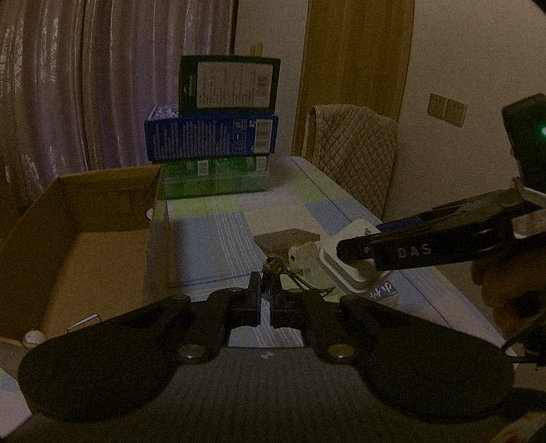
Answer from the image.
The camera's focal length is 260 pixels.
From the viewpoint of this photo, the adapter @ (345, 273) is 0.21 m away.
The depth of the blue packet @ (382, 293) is 0.33 m.
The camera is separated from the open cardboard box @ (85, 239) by 0.40 m.
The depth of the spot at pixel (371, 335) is 0.06 m.
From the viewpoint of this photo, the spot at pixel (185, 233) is 0.45 m away.
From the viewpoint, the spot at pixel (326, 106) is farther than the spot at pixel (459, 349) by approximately 0.69 m.
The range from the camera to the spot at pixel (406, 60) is 0.78 m.
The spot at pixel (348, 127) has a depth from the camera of 0.79 m.
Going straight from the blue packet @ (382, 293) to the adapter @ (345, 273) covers 0.17 m.
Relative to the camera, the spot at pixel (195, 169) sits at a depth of 0.52 m.
